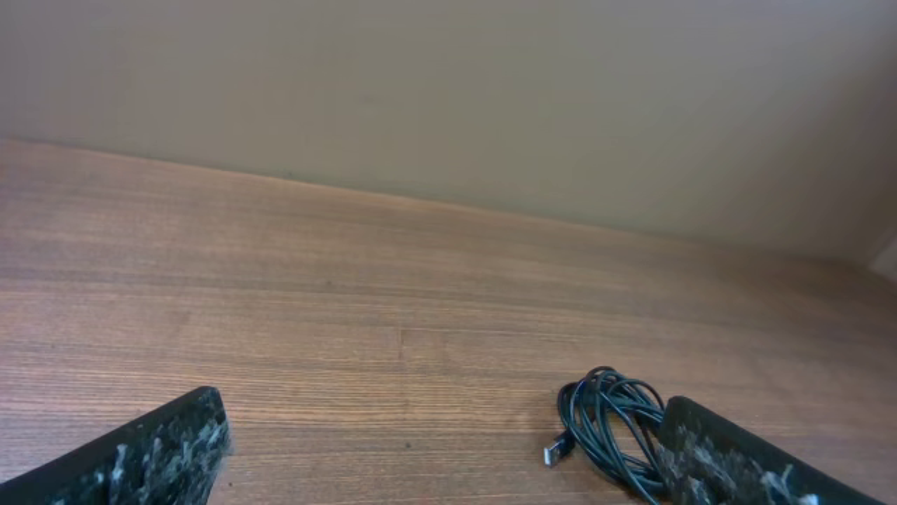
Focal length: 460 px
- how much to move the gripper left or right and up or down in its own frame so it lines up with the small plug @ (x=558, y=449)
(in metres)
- It's 0.075 m right and 0.186 m down.
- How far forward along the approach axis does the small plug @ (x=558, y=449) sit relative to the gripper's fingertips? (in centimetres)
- Approximately 15.0 cm.
